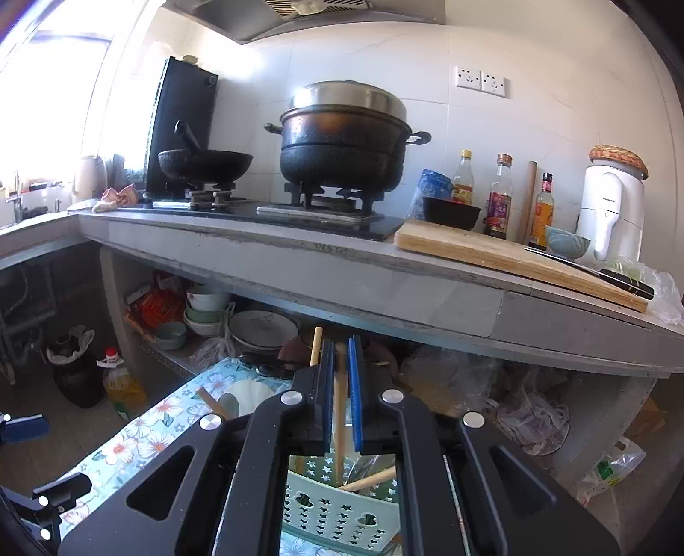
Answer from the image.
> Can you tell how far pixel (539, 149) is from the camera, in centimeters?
56.6 cm
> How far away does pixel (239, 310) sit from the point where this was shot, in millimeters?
766 mm
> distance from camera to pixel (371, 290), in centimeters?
28.1 cm
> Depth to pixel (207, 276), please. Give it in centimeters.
36.1 cm
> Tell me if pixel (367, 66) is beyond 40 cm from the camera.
yes
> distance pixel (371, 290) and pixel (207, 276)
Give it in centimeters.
24.6 cm
